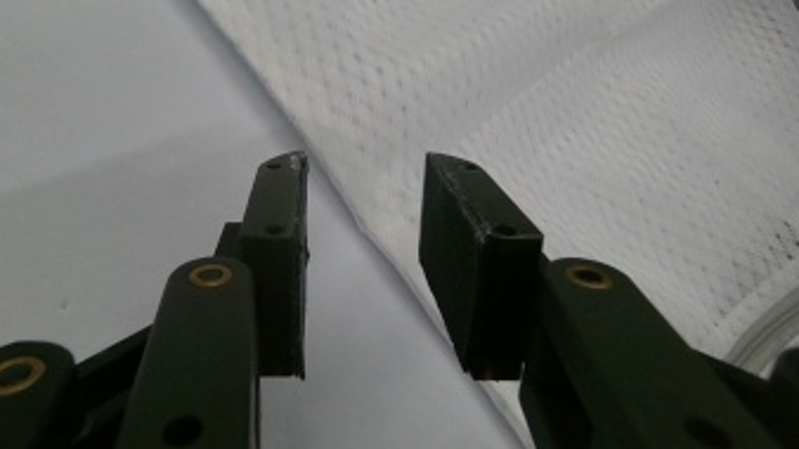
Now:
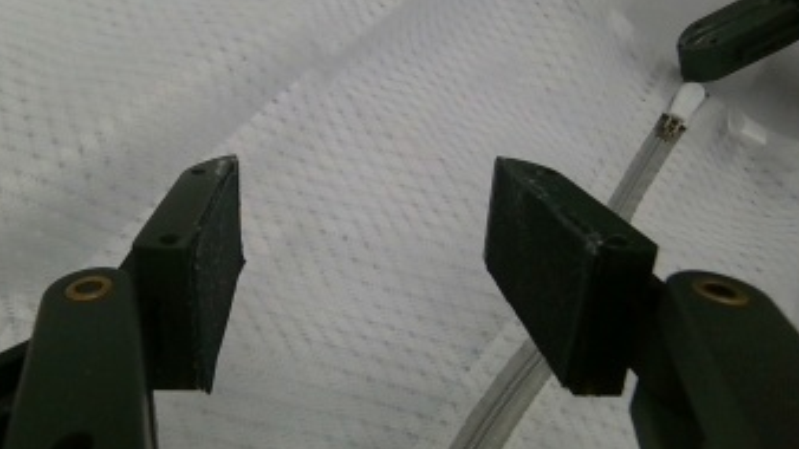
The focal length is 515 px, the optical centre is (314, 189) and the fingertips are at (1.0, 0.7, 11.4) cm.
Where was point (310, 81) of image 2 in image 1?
[588, 54]
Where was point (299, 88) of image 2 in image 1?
[578, 58]
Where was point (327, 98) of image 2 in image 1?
[596, 72]
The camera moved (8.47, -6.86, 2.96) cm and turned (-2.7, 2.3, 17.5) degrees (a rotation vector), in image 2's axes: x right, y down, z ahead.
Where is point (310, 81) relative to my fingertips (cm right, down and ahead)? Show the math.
In image 1: (588, 54)
Lens distortion: small
Without the rotation = (588, 54) rotated by (2.7, -2.3, -17.5) degrees = (510, -43)
Shift in x = 510 − 310 = 200 px
Pixels from centre = 510 − 314 = 196 px
Depth = (focal length × move right − pixels from centre × move ahead) ÷ shift = (515 × 8.47 − 196 × 2.96) ÷ 200 = (4362.05 − 580.16) ÷ 200 = 3781.89 ÷ 200 = 18.9 cm
Right of the camera = (x − centre x) × depth ÷ focal length = (310 − 314) × 18.9 ÷ 515 = -0.1 cm
Down from the camera = (y − centre y) × depth ÷ focal length = (81 − 189) × 18.9 ÷ 515 = -4.0 cm
From the fingertips = (right, down, depth) − fingertips = (-0.1, -4.0, 18.9) − (1.0, 0.7, 11.4) = (-1.1, -4.7, 7.5) cm
Between the fingers? no
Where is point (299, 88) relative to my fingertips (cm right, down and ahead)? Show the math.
In image 1: (578, 58)
Lens distortion: small
Without the rotation = (578, 58) rotated by (2.7, -2.3, -17.5) degrees = (502, -36)
Shift in x = 502 − 299 = 203 px
Pixels from centre = 502 − 314 = 188 px
Depth = (focal length × move right − pixels from centre × move ahead) ÷ shift = (515 × 8.47 − 188 × 2.96) ÷ 203 = (4362.05 − 556.48) ÷ 203 = 3805.57 ÷ 203 = 18.7 cm
Right of the camera = (x − centre x) × depth ÷ focal length = (299 − 314) × 18.7 ÷ 515 = -0.5 cm
Down from the camera = (y − centre y) × depth ÷ focal length = (88 − 189) × 18.7 ÷ 515 = -3.7 cm
From the fingertips = (right, down, depth) − fingertips = (-0.5, -3.7, 18.7) − (1.0, 0.7, 11.4) = (-1.5, -4.4, 7.3) cm
Between the fingers? no
